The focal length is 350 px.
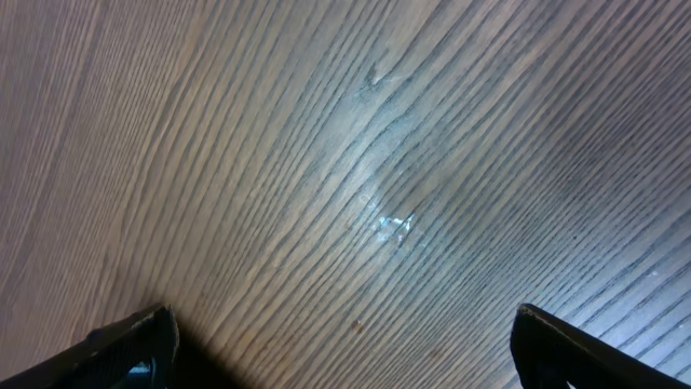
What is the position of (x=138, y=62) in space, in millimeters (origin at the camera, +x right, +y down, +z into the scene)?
(-148, -95, 252)

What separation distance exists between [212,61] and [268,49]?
0.142ft

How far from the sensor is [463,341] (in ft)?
0.671

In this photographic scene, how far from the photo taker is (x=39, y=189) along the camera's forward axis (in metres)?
0.315

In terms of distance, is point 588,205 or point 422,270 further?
point 422,270

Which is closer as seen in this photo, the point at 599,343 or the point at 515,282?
the point at 599,343

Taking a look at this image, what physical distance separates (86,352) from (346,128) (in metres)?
0.165

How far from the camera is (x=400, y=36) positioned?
188 millimetres

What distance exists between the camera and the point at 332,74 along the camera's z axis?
0.670ft

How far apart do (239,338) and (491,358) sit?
0.176 metres

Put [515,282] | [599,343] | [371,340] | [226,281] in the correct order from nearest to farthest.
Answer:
[599,343]
[515,282]
[371,340]
[226,281]

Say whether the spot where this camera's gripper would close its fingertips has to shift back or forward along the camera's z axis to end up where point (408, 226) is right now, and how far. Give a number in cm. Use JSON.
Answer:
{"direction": "forward", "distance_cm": 10.9}

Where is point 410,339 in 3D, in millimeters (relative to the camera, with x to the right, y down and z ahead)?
(42, 91, 216)

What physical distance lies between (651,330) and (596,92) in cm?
12.0

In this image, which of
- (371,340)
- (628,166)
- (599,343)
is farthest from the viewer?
(371,340)

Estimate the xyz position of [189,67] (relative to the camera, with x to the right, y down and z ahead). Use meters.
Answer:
(-0.104, -0.086, 0.237)

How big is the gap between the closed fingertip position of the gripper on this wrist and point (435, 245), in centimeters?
11.9

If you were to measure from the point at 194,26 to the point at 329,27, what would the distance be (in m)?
0.097

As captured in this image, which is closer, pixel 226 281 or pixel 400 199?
pixel 400 199

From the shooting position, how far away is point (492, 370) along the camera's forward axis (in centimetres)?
20.2

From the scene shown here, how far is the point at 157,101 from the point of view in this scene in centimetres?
25.1

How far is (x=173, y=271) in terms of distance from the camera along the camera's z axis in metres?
0.275

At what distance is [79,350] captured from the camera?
0.216 feet

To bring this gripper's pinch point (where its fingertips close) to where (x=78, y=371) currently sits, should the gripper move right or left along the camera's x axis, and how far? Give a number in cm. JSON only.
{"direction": "left", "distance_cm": 4.6}

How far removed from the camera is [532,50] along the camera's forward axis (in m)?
0.168

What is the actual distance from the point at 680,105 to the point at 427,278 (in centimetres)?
14.3

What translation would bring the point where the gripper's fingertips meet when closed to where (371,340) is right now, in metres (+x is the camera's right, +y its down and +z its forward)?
(0.019, 0.060, 0.130)
